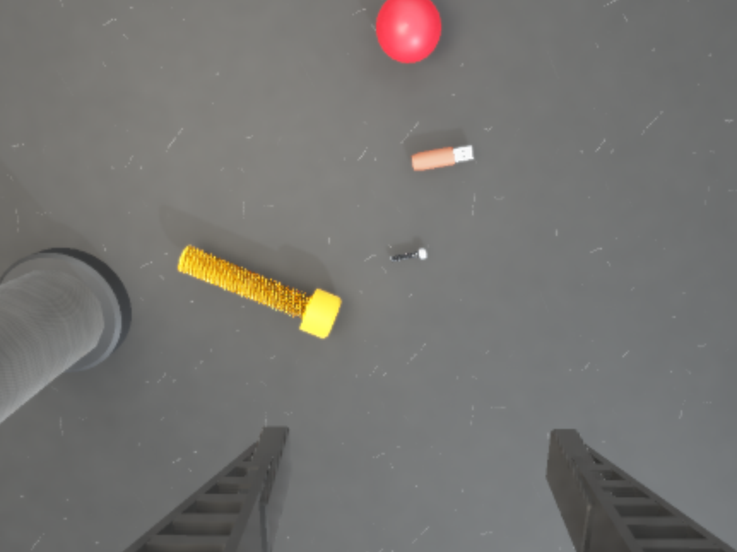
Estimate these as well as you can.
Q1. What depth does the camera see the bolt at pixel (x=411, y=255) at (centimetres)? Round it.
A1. The bolt at pixel (x=411, y=255) sits about 42 cm away.

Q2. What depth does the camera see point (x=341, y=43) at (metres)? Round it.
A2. Its depth is about 0.39 m.

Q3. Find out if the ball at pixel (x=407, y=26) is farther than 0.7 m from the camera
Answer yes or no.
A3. no

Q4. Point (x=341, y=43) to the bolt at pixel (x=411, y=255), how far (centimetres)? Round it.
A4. The distance is about 15 cm.

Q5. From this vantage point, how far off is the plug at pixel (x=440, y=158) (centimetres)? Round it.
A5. The camera is 40 cm from the plug at pixel (x=440, y=158).

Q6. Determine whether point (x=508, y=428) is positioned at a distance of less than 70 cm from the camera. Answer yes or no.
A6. yes

